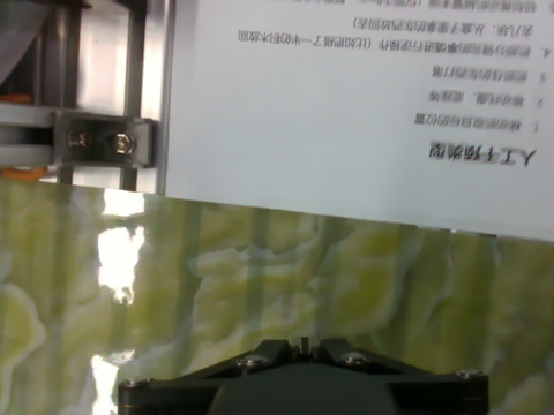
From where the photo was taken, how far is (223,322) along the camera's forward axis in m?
0.296

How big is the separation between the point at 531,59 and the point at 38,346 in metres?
0.318

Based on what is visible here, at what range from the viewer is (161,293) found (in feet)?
0.997

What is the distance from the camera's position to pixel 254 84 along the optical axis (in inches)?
11.03

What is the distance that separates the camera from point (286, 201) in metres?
0.281

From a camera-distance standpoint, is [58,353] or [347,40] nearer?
[347,40]

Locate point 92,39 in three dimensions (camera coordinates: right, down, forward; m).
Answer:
(-0.103, -0.094, 0.302)

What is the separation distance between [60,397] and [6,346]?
0.151 ft

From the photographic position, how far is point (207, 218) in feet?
0.963

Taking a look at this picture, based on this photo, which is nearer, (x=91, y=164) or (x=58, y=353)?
(x=91, y=164)

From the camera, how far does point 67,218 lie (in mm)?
315

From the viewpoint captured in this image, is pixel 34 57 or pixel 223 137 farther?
pixel 34 57

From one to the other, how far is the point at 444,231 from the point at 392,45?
0.098 meters

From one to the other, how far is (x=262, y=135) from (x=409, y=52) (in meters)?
0.087

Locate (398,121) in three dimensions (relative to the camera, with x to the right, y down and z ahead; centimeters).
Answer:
(6.2, -4.4, 26.3)

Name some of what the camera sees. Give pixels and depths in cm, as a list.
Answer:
- printed sheet (380, 104): 26.4 cm

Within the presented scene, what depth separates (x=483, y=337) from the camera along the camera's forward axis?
0.856ft

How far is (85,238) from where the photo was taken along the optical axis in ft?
1.027
